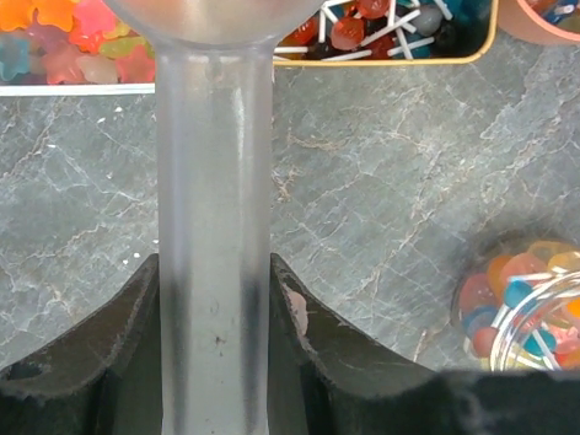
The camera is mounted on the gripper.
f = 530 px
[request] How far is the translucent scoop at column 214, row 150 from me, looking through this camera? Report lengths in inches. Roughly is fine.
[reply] The depth is 4 inches.
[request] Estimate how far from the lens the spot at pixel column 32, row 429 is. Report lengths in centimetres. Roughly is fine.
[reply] I'd say 4 centimetres.
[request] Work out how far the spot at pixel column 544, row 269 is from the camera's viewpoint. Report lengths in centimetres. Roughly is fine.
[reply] About 26 centimetres.
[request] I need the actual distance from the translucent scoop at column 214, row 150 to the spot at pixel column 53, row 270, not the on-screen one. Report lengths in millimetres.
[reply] It comes to 211 millimetres.
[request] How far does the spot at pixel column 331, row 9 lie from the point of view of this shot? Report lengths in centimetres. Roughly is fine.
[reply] Roughly 23 centimetres.
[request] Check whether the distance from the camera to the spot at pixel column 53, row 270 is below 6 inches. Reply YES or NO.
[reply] NO.
